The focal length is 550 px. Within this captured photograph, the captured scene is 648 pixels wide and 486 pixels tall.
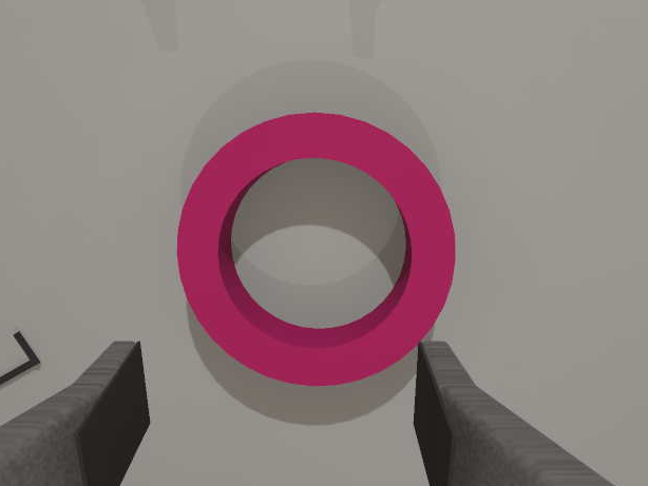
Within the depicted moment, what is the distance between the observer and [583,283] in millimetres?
234

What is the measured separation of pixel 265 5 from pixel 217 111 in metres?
0.046

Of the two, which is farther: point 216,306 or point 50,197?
point 50,197

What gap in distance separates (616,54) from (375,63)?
9.3cm

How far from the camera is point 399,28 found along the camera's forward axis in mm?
219

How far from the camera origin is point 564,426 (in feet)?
0.807

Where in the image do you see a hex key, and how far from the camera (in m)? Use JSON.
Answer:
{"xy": [10, 374], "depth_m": 0.252}

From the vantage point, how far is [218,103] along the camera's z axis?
0.748ft

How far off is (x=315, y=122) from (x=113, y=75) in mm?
92

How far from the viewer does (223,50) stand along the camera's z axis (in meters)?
0.224

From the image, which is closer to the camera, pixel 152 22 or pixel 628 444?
pixel 152 22

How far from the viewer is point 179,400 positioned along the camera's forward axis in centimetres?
25.3

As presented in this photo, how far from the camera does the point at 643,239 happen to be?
0.752 ft

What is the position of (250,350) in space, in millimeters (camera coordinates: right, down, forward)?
(-30, 44, 221)

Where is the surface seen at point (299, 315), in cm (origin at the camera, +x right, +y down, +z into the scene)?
(-1.1, 3.3, 24.3)

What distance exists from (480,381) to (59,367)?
0.196 metres

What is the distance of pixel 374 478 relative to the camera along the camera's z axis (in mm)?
255
